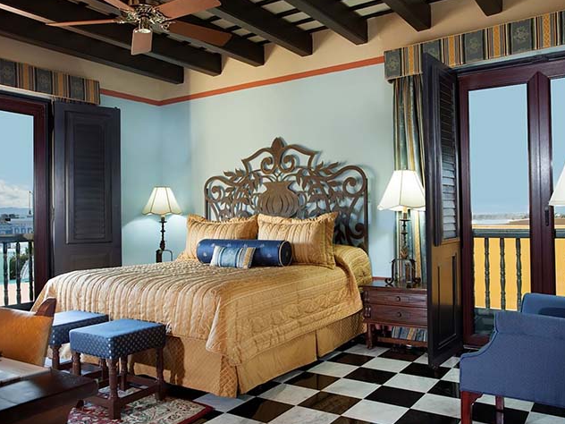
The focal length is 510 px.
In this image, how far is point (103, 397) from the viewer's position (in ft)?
9.64

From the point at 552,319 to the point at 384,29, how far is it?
3.24 metres

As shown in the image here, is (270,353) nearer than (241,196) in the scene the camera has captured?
Yes

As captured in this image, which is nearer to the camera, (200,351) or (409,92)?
(200,351)

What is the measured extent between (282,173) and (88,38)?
91.2 inches

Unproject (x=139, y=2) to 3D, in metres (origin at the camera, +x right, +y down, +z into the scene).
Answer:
(-0.83, -1.21, 2.97)

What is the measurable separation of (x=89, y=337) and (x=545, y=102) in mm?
3629

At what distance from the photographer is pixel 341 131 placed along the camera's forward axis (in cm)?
491

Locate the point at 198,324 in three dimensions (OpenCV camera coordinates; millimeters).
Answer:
(-507, 681, 3115)

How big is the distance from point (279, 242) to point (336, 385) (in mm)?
1257

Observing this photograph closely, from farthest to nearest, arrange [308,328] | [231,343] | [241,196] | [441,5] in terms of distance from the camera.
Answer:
1. [241,196]
2. [441,5]
3. [308,328]
4. [231,343]

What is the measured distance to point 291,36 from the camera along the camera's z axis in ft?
15.9

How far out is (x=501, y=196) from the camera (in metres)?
4.19

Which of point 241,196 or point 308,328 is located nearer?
point 308,328

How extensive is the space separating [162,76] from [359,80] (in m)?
2.37

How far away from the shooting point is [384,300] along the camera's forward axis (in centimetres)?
414

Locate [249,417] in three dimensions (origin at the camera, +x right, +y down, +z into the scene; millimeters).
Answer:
(-184, 1158, 2895)

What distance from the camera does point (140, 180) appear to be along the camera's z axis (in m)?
6.07

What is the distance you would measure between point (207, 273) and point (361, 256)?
149 centimetres

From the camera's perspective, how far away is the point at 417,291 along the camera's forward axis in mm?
3991

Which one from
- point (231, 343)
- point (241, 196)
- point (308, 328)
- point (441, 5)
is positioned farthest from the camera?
point (241, 196)

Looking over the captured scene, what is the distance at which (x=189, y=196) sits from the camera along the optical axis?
608 centimetres

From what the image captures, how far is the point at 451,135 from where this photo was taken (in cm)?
406
